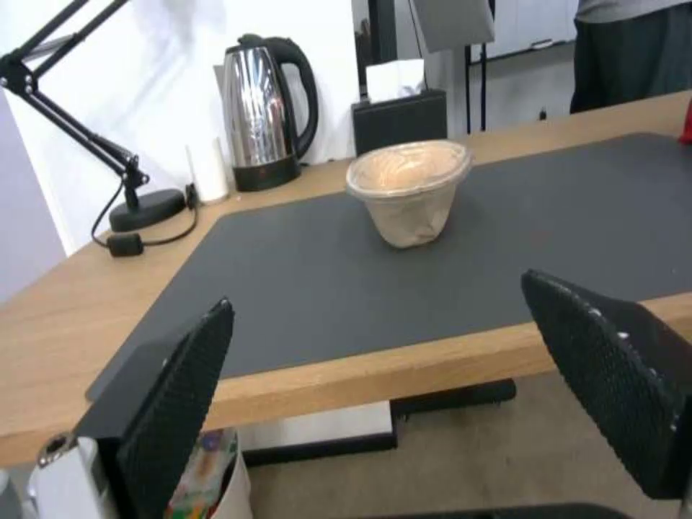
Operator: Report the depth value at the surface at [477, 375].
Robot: 0.253 metres
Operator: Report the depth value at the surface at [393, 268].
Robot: 0.376 metres
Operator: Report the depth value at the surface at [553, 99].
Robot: 2.759 metres
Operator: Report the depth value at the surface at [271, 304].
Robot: 0.359 metres
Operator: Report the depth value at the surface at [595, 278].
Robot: 0.296 metres
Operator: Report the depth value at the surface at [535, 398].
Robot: 1.424 metres
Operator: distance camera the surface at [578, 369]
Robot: 0.091 metres
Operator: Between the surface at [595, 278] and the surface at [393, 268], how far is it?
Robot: 0.180 metres
